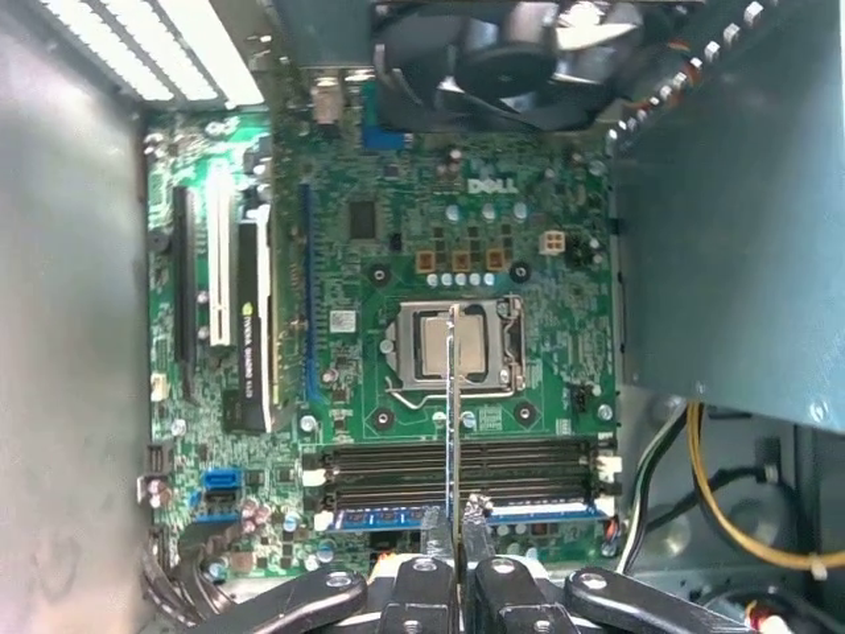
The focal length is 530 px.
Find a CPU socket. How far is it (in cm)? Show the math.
Pixel: (489, 329)
Edge pixels: (383, 345), (523, 345)
Apparent span = 523 - 383 = 140 px
True span ≈ 7.4 cm
Depth = focal length · true span / apparent span = 530 · 7.4 / 140 = 28.0 cm
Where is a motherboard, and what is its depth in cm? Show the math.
Pixel: (321, 238)
Edge pixels: (151, 334), (610, 320)
Apparent span = √((610 - 151)² + (334 - 320)²) = 459 px
True span ≈ 24.2 cm
Depth = focal length · true span / apparent span = 530 · 24.2 / 459 = 27.9 cm
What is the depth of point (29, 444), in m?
0.186
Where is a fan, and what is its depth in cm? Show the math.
Pixel: (520, 66)
Edge pixels: (375, 67), (646, 65)
Apparent span = √((646 - 375)² + (67 - 65)²) = 271 px
True span ≈ 9.4 cm
Depth = focal length · true span / apparent span = 530 · 9.4 / 271 = 18.4 cm
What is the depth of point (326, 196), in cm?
27.6
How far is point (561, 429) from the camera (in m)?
0.279
